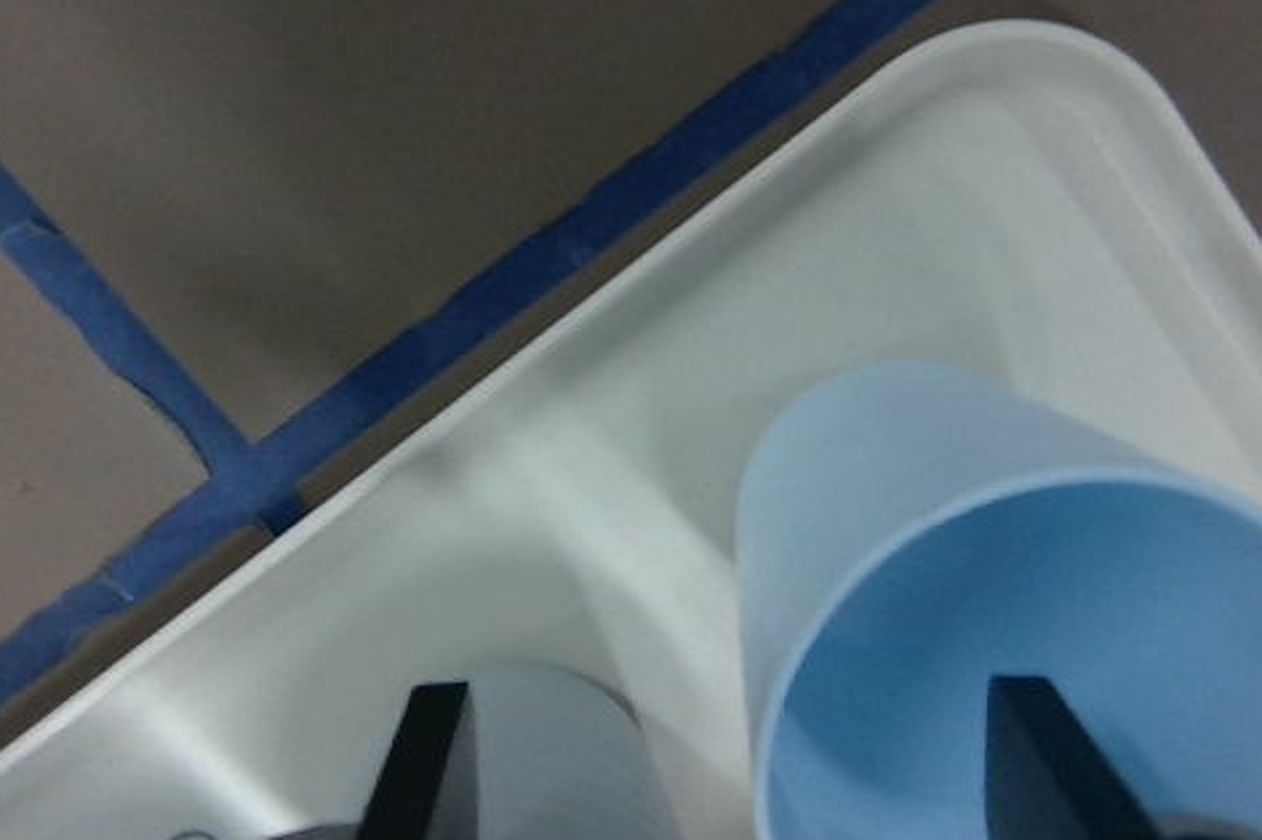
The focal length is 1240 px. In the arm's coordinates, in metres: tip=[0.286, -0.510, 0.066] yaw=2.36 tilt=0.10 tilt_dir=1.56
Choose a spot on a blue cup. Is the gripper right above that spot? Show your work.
Blue cup: at (1113, 590)
Spot straight below the gripper: (727, 738)
Offset right in the picture ≈ 0.066 m
Offset up in the picture ≈ 0.002 m
Picture right, in the arm's axes = (cos(yaw), sin(yaw)) = (cos(2.36), sin(2.36)) = (-0.710, 0.704)
Picture up, in the arm's axes = (-sin(yaw), cos(yaw)) = (-0.704, -0.710)
Move = offset right * picture right + offset up * picture up = 0.066 * (-0.710, 0.704) + 0.002 * (-0.704, -0.710) = (-0.048, 0.045) m
Goal = tip + move = (0.286, -0.510) + (-0.048, 0.045) = (0.238, -0.465) m
Length of the move = sqrt((-0.048)^2 + 0.045^2) = 0.066 m
Lined up (within 0.02 m)? 0.066 >= 0.02, so no
